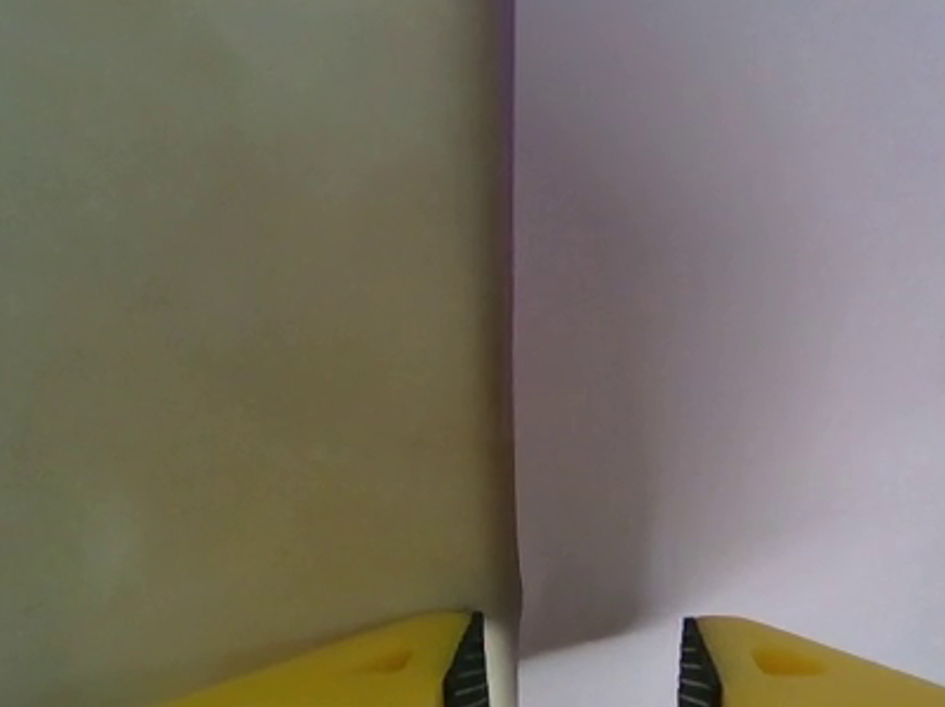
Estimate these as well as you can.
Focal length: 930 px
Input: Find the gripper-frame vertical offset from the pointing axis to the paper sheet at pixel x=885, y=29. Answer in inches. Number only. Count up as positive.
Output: 2.3
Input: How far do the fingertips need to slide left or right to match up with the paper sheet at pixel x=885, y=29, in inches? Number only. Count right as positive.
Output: 1.1
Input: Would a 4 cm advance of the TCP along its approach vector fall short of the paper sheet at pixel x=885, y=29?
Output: No
